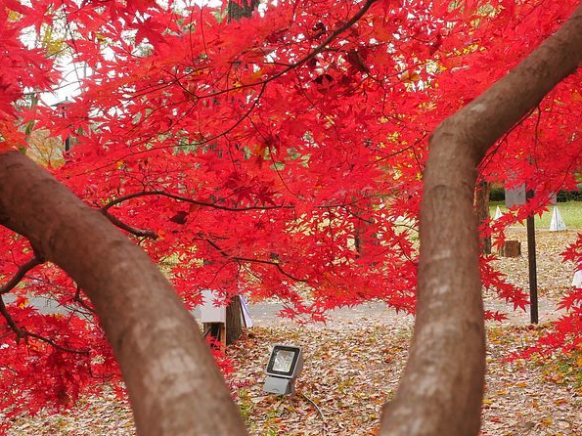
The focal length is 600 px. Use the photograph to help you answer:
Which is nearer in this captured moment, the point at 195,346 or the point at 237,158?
the point at 195,346

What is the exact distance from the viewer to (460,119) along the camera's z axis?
1641 mm

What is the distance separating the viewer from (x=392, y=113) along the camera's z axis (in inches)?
147

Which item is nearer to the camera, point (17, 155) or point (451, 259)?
point (451, 259)

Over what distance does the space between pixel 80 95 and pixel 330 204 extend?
157 centimetres

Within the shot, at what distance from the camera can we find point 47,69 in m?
3.84

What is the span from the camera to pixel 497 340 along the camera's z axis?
8.71 m

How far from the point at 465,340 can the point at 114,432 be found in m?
7.26

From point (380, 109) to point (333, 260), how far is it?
3.30 feet

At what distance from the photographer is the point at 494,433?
5.92m

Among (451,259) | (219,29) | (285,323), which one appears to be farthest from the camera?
(285,323)

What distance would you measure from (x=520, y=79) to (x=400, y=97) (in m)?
2.01

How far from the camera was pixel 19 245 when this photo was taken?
363 cm

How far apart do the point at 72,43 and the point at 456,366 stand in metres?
2.96

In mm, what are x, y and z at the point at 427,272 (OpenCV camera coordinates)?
(288, 115, 1245)

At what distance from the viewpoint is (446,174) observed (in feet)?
4.78

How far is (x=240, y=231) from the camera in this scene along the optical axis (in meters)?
3.57

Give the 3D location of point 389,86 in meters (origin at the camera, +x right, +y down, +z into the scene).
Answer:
(0.60, -0.79, 3.65)

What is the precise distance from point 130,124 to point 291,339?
24.9 feet

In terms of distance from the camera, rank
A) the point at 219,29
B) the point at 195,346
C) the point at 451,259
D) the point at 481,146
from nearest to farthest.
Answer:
the point at 195,346 < the point at 451,259 < the point at 481,146 < the point at 219,29

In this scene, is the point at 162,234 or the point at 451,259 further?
the point at 162,234

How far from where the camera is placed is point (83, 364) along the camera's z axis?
3549 mm

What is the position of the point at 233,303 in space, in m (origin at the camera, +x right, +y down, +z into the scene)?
(-0.95, 1.42, 9.81)
